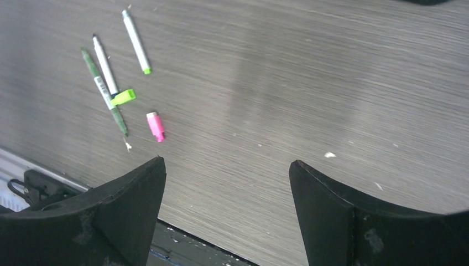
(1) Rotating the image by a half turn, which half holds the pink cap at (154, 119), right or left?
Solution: Right
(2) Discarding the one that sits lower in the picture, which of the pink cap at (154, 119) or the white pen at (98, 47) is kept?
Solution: The white pen
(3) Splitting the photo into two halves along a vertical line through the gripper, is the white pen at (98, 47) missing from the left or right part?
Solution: Right
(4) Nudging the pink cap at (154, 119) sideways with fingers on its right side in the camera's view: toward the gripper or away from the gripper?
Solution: Away from the gripper
